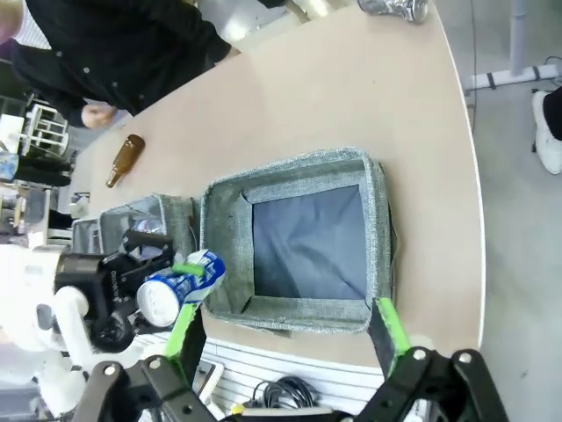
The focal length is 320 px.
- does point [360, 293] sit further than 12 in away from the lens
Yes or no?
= Yes
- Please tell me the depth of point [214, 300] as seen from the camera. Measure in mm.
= 495
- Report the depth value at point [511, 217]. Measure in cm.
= 99.4
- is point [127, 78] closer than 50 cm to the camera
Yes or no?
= No
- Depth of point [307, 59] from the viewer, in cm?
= 52.0
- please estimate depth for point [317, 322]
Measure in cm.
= 39.8
